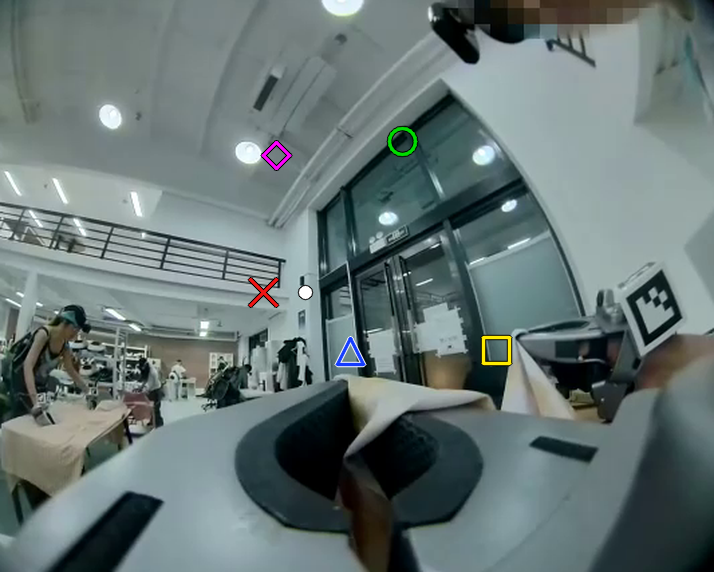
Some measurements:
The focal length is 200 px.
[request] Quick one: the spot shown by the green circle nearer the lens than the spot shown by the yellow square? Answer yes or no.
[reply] No.
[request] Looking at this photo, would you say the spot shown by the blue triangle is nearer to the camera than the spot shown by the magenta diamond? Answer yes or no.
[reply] Yes.
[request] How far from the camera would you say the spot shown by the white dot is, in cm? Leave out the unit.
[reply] 369
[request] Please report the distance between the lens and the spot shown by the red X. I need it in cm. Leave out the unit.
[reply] 402
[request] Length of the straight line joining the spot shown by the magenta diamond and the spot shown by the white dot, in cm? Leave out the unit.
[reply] 298
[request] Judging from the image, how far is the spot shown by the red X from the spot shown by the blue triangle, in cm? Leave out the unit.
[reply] 228
